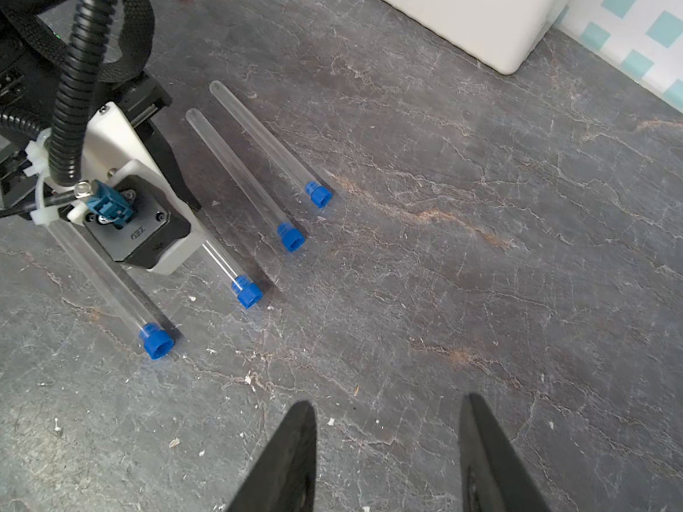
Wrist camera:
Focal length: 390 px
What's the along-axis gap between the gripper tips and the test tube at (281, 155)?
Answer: 27.0 centimetres
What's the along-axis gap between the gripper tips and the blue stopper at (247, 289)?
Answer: 16.9 centimetres
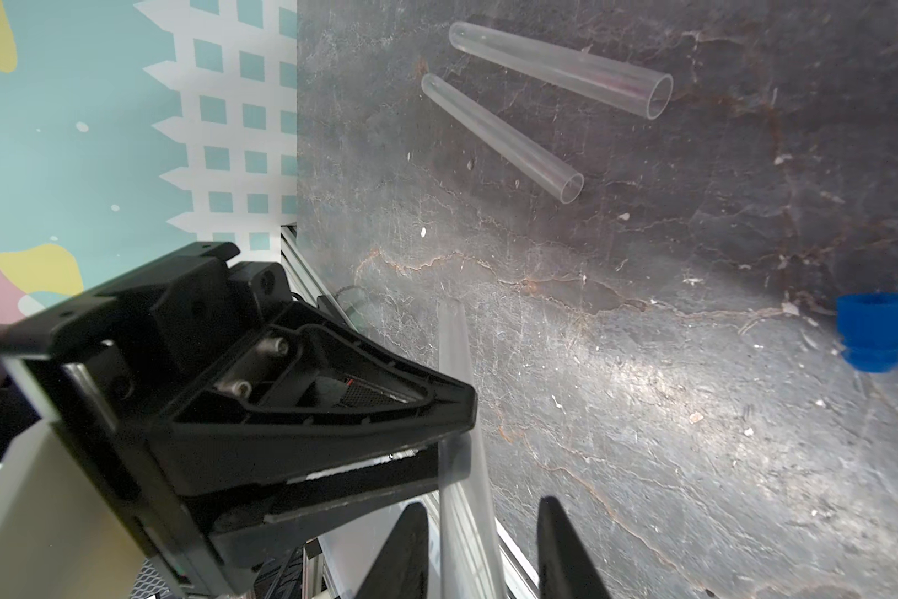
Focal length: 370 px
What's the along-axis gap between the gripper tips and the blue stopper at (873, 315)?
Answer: 3.3 centimetres
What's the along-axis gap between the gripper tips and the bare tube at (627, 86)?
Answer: 12.5 centimetres
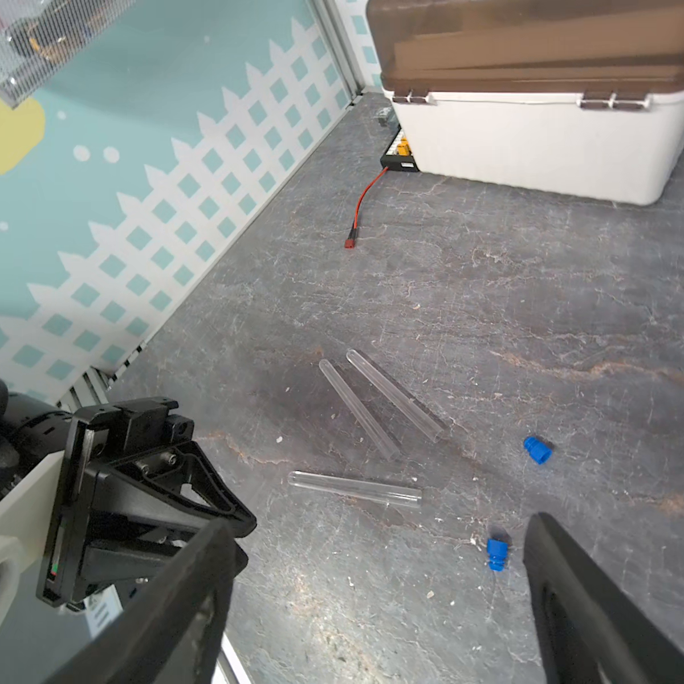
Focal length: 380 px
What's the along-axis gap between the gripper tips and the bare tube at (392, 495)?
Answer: 20.0 centimetres
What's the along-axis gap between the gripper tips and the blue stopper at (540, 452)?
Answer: 19.1 centimetres
